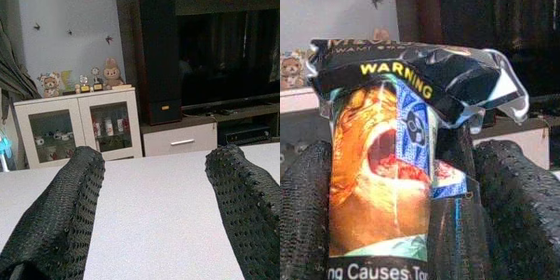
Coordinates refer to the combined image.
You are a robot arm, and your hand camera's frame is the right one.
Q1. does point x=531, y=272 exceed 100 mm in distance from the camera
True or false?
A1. False.

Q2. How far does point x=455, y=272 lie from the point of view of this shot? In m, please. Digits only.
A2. 0.075

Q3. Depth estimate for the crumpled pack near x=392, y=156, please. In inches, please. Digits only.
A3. 3.1

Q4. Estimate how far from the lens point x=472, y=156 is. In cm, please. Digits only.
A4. 9.4

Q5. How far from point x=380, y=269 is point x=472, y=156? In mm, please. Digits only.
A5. 38

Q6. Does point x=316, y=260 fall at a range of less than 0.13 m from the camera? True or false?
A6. True.

